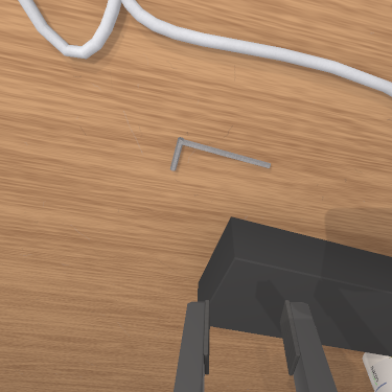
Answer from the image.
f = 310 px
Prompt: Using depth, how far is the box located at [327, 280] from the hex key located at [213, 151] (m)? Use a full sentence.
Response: Measured in 3D, the distance from the box located at [327, 280] to the hex key located at [213, 151] is 0.102 m.

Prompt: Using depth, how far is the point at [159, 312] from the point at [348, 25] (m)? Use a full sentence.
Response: Measured in 3D, the distance from the point at [159, 312] to the point at [348, 25] is 0.240 m.

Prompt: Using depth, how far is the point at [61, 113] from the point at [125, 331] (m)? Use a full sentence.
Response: Measured in 3D, the distance from the point at [61, 113] to the point at [125, 331] is 0.210 m.

